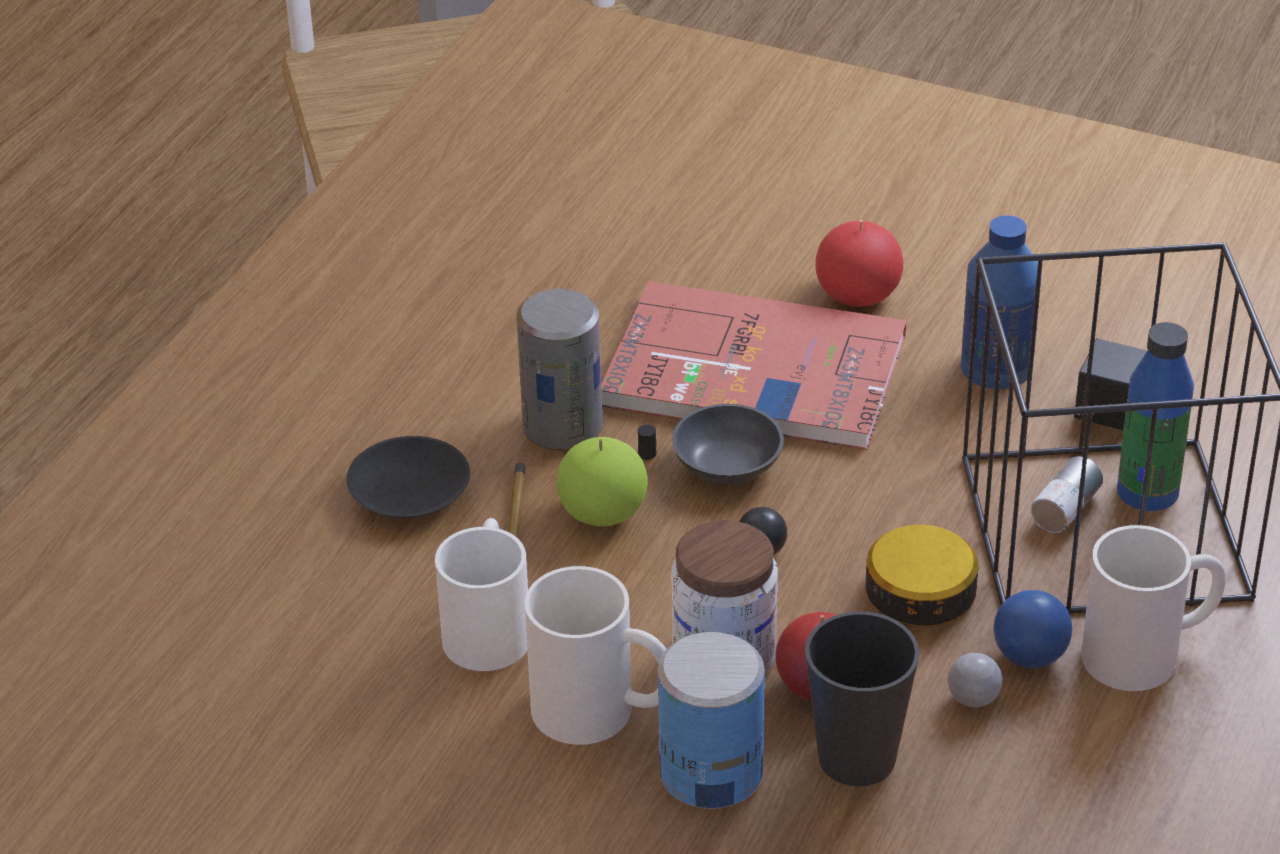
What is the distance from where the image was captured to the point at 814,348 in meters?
2.38

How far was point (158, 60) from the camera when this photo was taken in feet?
14.09

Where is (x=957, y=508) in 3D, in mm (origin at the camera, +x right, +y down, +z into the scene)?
(253, 65, 2245)

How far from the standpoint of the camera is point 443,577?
2.07 meters

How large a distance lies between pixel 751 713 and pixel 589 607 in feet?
0.56

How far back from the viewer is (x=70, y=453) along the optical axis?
7.598 ft

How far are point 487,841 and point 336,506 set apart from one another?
0.38 meters

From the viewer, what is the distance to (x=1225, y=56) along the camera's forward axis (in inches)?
167.39

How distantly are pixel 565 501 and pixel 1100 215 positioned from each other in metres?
0.63

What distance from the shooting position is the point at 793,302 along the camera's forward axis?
96.71 inches

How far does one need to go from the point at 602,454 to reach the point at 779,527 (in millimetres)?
149

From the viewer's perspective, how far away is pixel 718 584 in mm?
2027

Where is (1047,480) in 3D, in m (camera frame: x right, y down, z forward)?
(0.328, 0.043, 2.269)

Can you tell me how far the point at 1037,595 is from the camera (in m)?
2.08

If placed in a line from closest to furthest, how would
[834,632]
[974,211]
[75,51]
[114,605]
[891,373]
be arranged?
[834,632] < [114,605] < [891,373] < [974,211] < [75,51]

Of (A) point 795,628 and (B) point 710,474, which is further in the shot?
(B) point 710,474

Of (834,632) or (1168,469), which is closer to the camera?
(834,632)
